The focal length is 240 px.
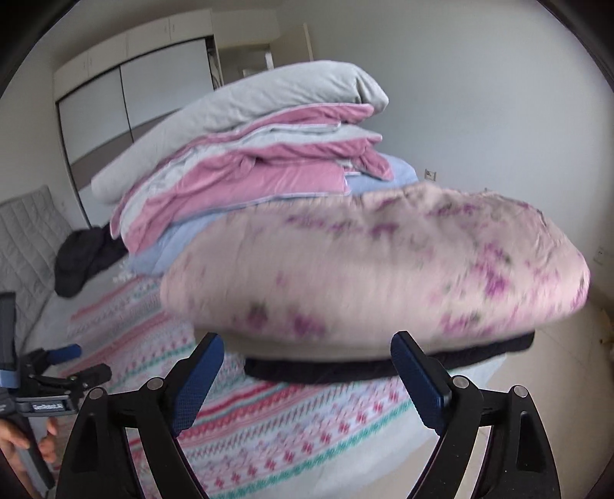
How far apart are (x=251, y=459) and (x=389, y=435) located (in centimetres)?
17.6

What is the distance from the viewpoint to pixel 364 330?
188 millimetres

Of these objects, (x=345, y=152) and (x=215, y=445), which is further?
(x=345, y=152)

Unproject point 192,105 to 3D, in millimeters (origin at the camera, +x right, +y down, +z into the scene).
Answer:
(-287, -400, 440)

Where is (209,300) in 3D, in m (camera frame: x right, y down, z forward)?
(-0.097, 0.036, 0.220)

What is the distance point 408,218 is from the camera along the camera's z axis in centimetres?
26.9

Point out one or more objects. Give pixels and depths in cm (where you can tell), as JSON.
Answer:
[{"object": "crumpled black garment", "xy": [84, 256]}, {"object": "wardrobe", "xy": [127, 88]}, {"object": "folded pink floral garment", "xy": [376, 261], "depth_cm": 19.3}]

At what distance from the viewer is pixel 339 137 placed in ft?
1.607

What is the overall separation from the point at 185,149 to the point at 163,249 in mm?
284

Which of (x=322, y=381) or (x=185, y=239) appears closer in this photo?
(x=322, y=381)

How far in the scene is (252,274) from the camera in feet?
0.686

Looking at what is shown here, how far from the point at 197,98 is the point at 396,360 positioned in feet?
8.105

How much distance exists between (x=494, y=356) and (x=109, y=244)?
4.211ft

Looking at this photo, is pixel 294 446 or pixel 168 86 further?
pixel 168 86

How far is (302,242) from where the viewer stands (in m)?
0.235

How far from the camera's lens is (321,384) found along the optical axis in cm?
29.3

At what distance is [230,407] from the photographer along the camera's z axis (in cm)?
28.2

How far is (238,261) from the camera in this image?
0.225 metres
